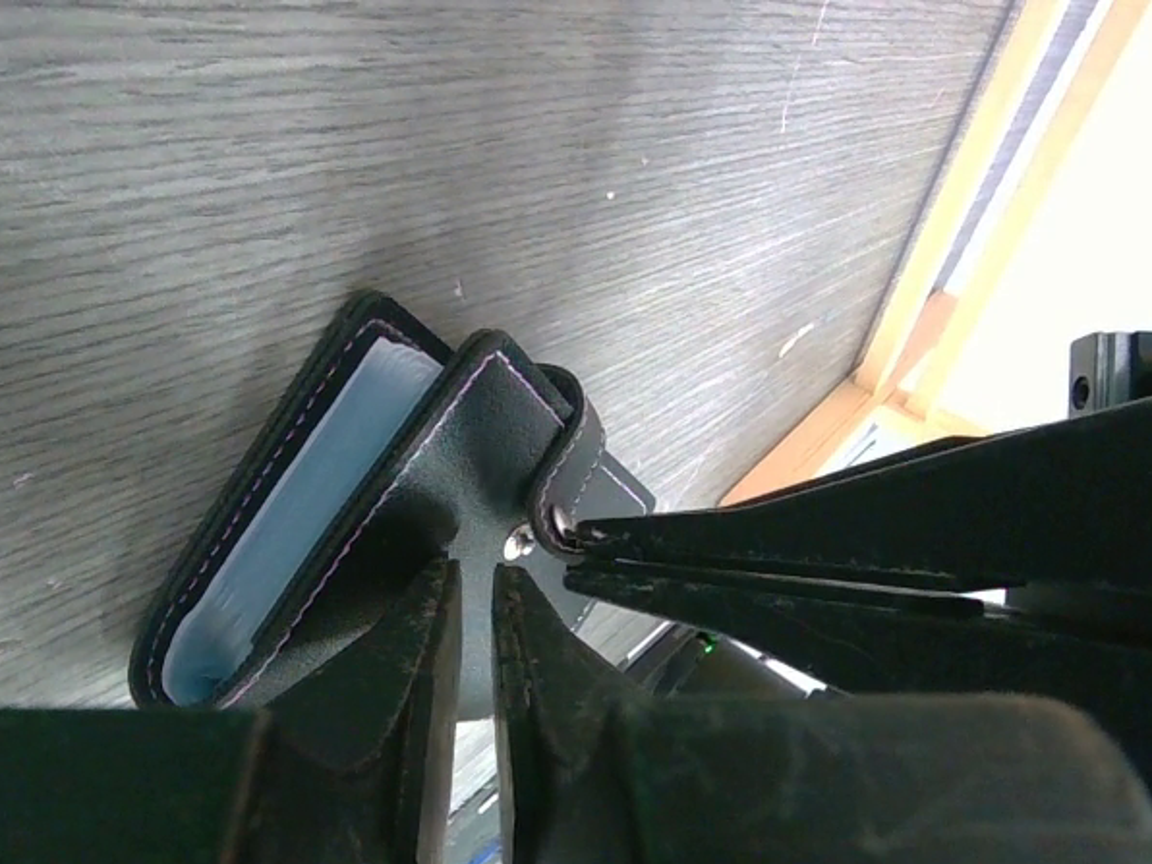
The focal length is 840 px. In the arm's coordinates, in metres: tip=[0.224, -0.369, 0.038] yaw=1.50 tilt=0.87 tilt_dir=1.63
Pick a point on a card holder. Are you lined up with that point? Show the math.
Card holder: at (418, 459)
Going straight down, the gripper lands at: (373, 504)
Gap right in the picture ≈ -0.008 m (measured parallel to the ground, though from here the point appears right of the landing spot)
Gap up in the picture ≈ 0.033 m
Picture right, in the arm's axes = (cos(yaw), sin(yaw)) = (cos(1.50), sin(1.50)) = (0.071, 0.997)
Picture up, in the arm's axes = (-sin(yaw), cos(yaw)) = (-0.997, 0.071)
Move = gap right × picture right + gap up × picture up = -0.008 × (0.071, 0.997) + 0.033 × (-0.997, 0.071) = (-0.033, -0.006) m
Target = tip + move = (0.224, -0.369) + (-0.033, -0.006) = (0.191, -0.375) m
Length of the move = √((-0.033)² + (-0.006)²) = 0.034 m
Lined up (within 0.02 m)? 0.034 ≥ 0.02, so no
